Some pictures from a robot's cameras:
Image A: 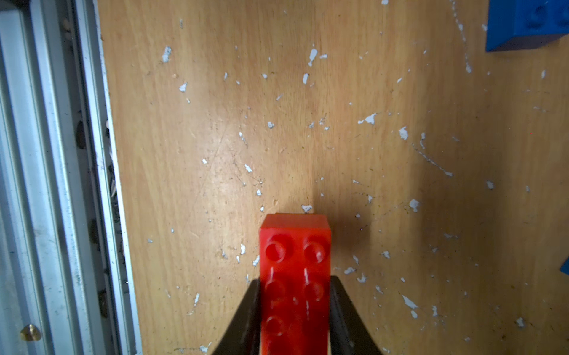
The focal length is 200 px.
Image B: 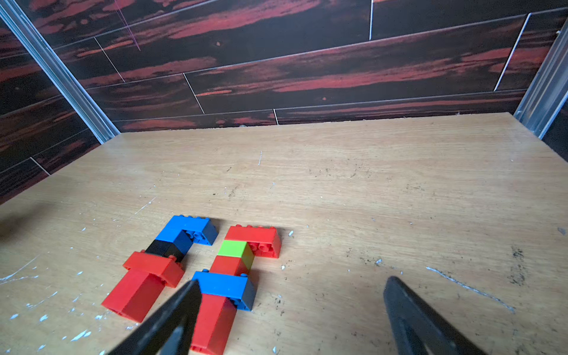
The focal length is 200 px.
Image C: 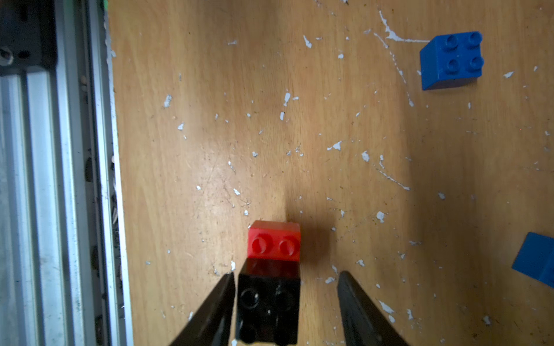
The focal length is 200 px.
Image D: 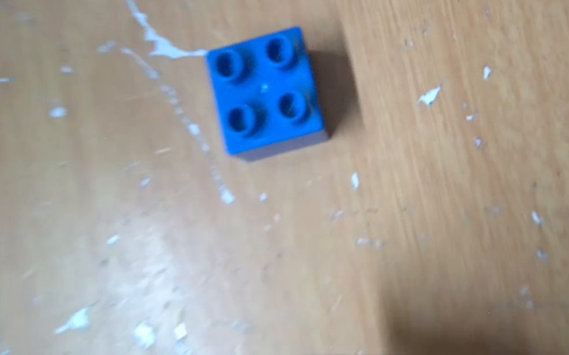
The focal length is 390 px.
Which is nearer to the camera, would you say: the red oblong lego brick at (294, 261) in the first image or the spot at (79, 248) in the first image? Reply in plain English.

Going with the red oblong lego brick at (294, 261) in the first image.

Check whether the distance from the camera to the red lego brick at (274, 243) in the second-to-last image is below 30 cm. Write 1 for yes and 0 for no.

1

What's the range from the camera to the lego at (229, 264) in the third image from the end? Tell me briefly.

Maybe 21.6 cm.

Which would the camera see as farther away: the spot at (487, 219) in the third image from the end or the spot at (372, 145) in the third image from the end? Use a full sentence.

It's the spot at (372, 145) in the third image from the end.

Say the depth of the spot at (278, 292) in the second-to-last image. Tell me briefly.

Around 8.9 cm.

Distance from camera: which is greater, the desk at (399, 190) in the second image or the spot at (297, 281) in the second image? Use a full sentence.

The desk at (399, 190) in the second image is more distant.

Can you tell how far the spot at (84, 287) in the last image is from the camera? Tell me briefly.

Estimated at 15.1 cm.

